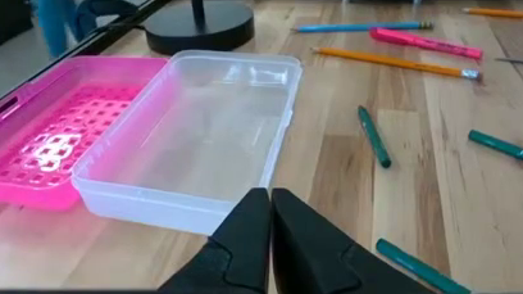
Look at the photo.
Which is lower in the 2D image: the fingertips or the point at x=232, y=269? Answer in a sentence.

In the 2D image, the point at x=232, y=269 appears lower than the fingertips.

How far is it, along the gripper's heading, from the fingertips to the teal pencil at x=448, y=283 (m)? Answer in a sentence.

Counting only the direction the gripper points, the teal pencil at x=448, y=283 is ahead of the jaw tips by 0.088 m.

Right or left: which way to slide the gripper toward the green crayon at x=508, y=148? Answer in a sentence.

Aligning the TCP with the green crayon at x=508, y=148 requires a shift to the right.

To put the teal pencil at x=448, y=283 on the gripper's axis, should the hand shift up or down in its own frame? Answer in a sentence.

For pointing at the teal pencil at x=448, y=283, the required vertical shift in the tool frame is down.

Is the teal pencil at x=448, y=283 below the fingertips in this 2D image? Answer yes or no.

Yes.

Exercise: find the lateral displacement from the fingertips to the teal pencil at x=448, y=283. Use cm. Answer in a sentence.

Measured left/right from the fingertips, the teal pencil at x=448, y=283 sits 10.5 cm to the right.

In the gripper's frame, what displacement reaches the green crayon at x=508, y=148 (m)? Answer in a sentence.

In the end effector's own frame, reaching the green crayon at x=508, y=148 takes a move of 0.195 m to the right, 0.059 m down and 0.195 m forward.

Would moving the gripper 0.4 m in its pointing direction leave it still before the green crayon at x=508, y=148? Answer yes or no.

no

